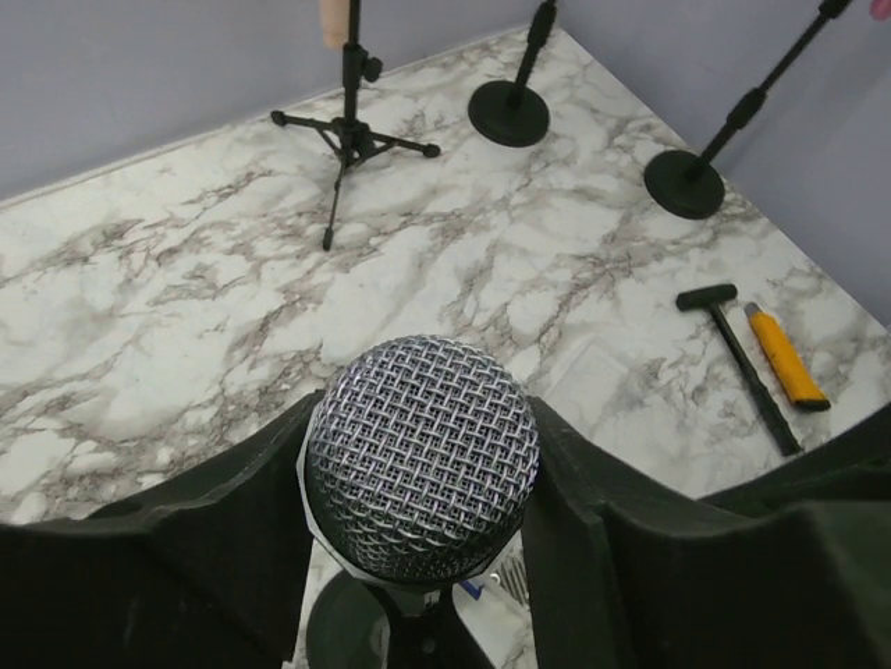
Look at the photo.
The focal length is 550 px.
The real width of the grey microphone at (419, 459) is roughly 48 millimetres.
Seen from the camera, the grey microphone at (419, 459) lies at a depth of 110 millimetres.
